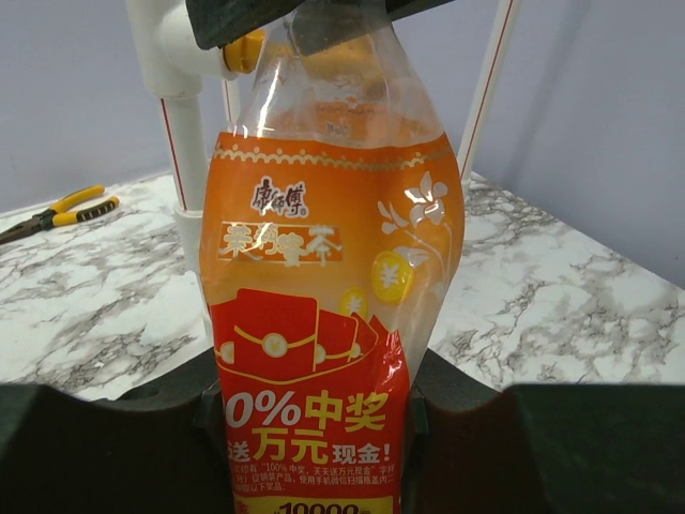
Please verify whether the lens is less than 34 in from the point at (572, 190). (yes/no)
yes
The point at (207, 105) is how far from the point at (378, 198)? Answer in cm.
about 66.7 cm
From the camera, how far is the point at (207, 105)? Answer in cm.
about 66.2 cm
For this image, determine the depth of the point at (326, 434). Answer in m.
about 0.076 m
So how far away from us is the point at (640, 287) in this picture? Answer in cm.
about 55.9 cm
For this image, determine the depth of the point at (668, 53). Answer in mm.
about 521 mm
